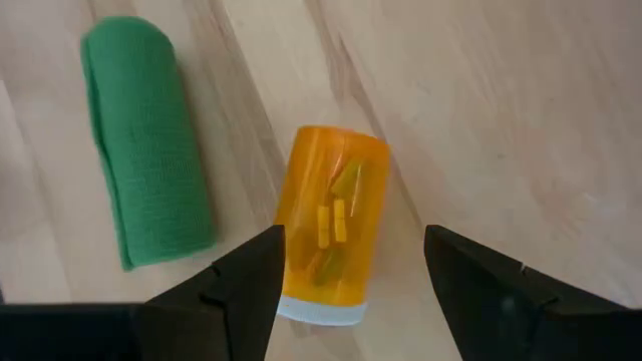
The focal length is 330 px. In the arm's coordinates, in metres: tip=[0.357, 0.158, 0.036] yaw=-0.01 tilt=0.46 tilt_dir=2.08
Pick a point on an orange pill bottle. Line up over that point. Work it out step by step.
Orange pill bottle: at (336, 226)
Where the gripper would land: (354, 236)
Offset right in the picture ~ -0.006 m
Offset up in the picture ~ 0.004 m
Picture right, in the arm's axes = (cos(yaw), sin(yaw)) = (cos(-0.01), sin(-0.01)) = (1.000, -0.010)
Picture up, in the arm's axes = (-sin(yaw), cos(yaw)) = (0.010, 1.000)
Move = offset right * picture right + offset up * picture up = -0.006 * (1.000, -0.010) + 0.004 * (0.010, 1.000) = (-0.006, 0.004) m
Goal = tip + move = (0.357, 0.158) + (-0.006, 0.004) = (0.351, 0.162) m
Length of the move = sqrt((-0.006)**2 + 0.004**2) = 0.007 m
Lined up before the move (within 0.02 m)? 0.007 < 0.02, so yes
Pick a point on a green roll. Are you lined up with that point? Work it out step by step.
Green roll: at (145, 140)
Where the gripper would land: (354, 236)
Offset right in the picture ~ -0.087 m
Offset up in the picture ~ 0.036 m
Picture right, in the arm's axes = (cos(yaw), sin(yaw)) = (cos(-0.01), sin(-0.01)) = (1.000, -0.010)
Picture up, in the arm's axes = (-sin(yaw), cos(yaw)) = (0.010, 1.000)
Move = offset right * picture right + offset up * picture up = -0.087 * (1.000, -0.010) + 0.036 * (0.010, 1.000) = (-0.087, 0.037) m
Goal = tip + move = (0.357, 0.158) + (-0.087, 0.037) = (0.270, 0.195) m
Length of the move = sqrt((-0.087)**2 + 0.037**2) = 0.095 m
Lined up (within 0.02 m)? 0.095 >= 0.02, so no
